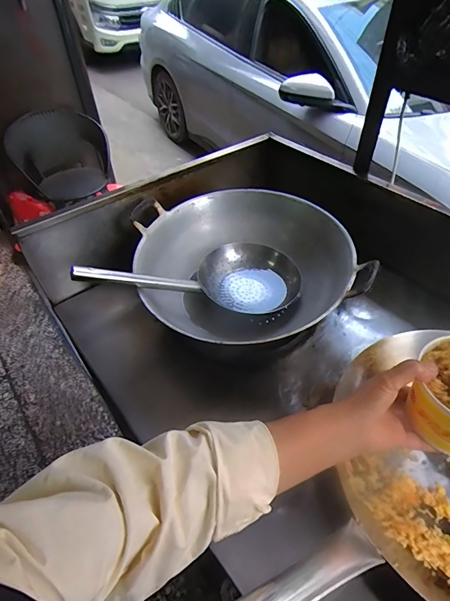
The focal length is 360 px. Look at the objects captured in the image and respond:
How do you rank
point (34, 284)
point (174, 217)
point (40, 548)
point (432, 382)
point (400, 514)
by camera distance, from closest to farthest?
point (40, 548)
point (432, 382)
point (400, 514)
point (174, 217)
point (34, 284)

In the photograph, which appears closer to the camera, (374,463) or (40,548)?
(40,548)

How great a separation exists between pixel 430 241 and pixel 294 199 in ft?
0.905

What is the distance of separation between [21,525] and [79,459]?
6.9cm

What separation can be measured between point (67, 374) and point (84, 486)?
125.4cm

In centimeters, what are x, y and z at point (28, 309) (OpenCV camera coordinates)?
(-87.1, 4.1, 160.0)

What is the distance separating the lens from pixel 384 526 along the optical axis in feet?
1.438

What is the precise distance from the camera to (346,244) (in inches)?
25.45

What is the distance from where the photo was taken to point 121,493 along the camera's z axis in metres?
0.283

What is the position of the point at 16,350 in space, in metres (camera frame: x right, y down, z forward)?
(-0.839, 0.203, 1.453)

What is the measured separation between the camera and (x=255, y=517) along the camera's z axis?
13.39 inches

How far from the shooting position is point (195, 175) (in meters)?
0.768

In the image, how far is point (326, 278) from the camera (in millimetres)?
667

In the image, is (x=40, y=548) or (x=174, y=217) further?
(x=174, y=217)

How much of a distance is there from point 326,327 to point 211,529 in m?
0.457

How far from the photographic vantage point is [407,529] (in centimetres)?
43.7

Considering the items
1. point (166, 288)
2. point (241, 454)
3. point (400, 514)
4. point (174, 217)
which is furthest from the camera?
point (174, 217)

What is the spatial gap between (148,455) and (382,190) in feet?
2.007

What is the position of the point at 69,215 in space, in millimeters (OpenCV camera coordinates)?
(-274, -150, 636)

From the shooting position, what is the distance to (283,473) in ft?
1.152

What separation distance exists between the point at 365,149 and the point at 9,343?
1462 millimetres

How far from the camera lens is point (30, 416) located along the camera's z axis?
4.309 ft

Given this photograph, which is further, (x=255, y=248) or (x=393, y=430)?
(x=255, y=248)
